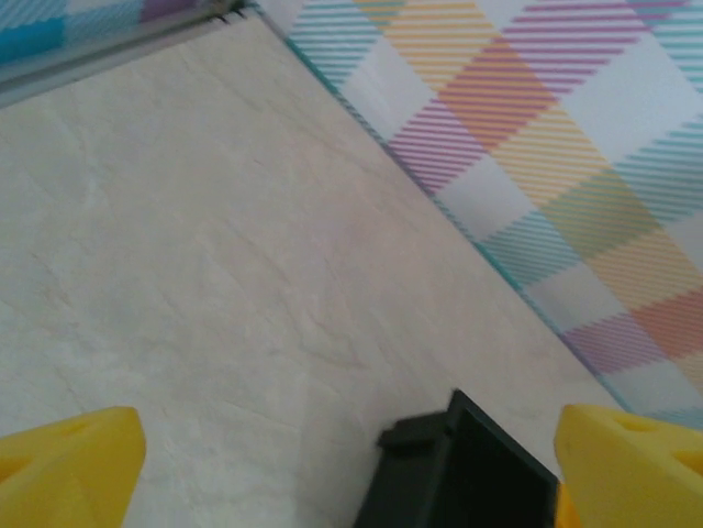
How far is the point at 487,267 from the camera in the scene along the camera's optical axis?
1.754 feet

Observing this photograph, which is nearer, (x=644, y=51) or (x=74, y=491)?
(x=74, y=491)

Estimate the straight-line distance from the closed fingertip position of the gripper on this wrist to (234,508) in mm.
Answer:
231

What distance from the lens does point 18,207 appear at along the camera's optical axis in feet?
0.902

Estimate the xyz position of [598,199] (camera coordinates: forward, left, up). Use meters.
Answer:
(0.462, -0.273, 0.071)

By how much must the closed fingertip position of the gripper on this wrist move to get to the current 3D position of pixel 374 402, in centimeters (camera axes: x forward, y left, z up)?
(27.3, -2.4, -8.1)

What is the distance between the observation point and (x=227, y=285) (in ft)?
1.098

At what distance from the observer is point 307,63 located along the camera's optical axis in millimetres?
522

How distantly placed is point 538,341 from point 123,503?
531mm

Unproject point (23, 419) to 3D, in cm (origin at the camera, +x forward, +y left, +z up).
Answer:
(23.5, 17.7, -8.5)

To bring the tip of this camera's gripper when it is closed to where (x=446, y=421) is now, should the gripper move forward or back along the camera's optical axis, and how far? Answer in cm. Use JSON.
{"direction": "forward", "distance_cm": 20.7}

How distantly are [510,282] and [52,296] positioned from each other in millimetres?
507

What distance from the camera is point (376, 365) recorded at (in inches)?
15.06

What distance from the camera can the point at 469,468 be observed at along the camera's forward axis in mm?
366

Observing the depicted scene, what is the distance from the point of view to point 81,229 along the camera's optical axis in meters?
0.292

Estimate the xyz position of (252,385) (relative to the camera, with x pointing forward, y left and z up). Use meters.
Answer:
(0.313, 0.068, -0.087)

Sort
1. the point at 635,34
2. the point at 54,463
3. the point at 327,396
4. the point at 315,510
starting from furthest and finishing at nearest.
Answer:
the point at 635,34, the point at 327,396, the point at 315,510, the point at 54,463

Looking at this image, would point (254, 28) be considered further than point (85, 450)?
Yes

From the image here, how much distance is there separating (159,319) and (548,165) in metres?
0.414

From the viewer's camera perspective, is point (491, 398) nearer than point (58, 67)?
No

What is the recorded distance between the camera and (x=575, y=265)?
520mm

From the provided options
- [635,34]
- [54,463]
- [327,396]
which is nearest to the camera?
[54,463]

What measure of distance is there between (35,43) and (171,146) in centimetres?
14.4

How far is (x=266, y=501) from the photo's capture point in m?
0.288

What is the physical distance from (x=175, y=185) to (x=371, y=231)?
19.6cm

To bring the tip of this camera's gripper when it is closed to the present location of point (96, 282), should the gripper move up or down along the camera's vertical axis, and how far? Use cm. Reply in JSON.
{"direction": "up", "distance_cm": 2.4}

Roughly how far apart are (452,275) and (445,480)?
21.4cm
